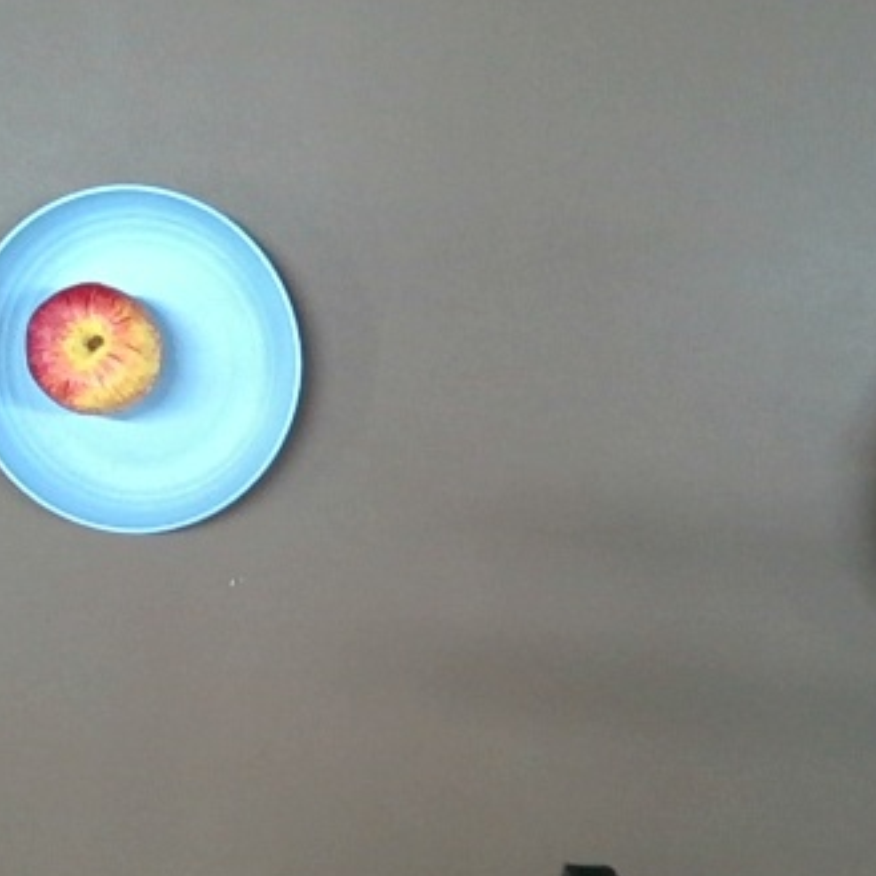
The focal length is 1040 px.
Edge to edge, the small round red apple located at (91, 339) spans 7.2 cm.
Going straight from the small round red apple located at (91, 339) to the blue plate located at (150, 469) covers 9.6 cm.
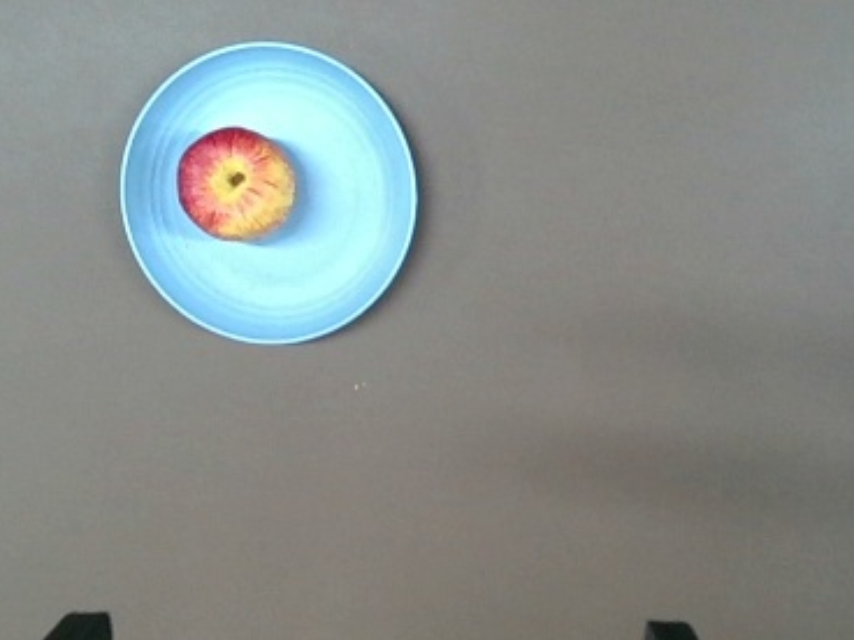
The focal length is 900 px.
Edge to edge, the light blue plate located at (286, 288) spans 20.1 cm.
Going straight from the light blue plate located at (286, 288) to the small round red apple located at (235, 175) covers 9.6 cm.
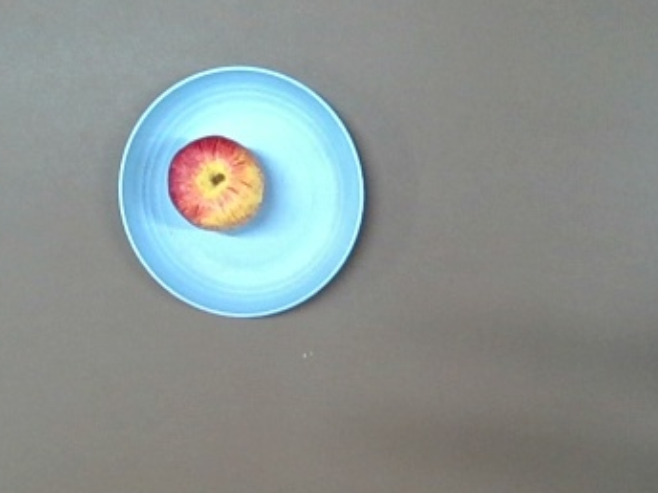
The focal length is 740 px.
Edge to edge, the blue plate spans 20.0 cm.
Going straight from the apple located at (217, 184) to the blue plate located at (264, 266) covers 9.1 cm.
